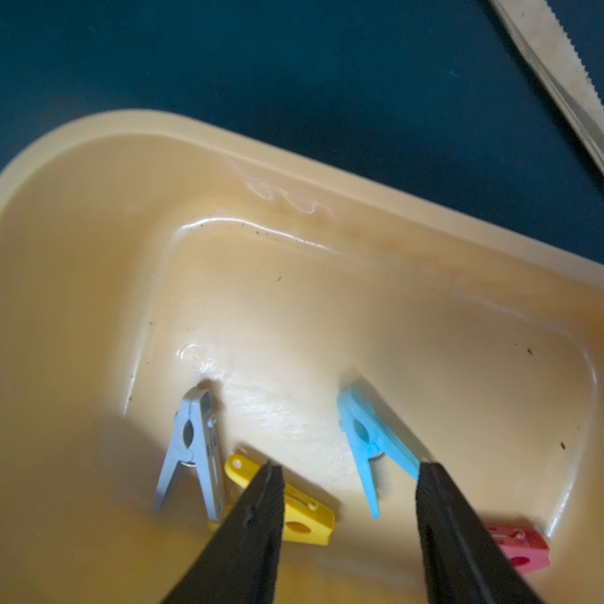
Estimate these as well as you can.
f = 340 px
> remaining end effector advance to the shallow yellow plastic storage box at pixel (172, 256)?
8.6 centimetres
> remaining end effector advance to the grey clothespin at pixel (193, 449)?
4.5 centimetres
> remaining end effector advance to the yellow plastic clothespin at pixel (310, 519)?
3.5 centimetres
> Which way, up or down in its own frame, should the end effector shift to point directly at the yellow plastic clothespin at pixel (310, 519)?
down
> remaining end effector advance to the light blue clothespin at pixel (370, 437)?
5.2 centimetres
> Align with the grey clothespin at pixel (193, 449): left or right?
left
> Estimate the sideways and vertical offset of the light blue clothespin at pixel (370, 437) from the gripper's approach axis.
1.1 centimetres to the right; 3.6 centimetres down
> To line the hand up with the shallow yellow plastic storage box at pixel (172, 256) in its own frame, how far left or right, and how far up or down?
8.1 centimetres to the left; 3.4 centimetres up
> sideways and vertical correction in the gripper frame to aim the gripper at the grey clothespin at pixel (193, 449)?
7.0 centimetres to the left; 3.7 centimetres down
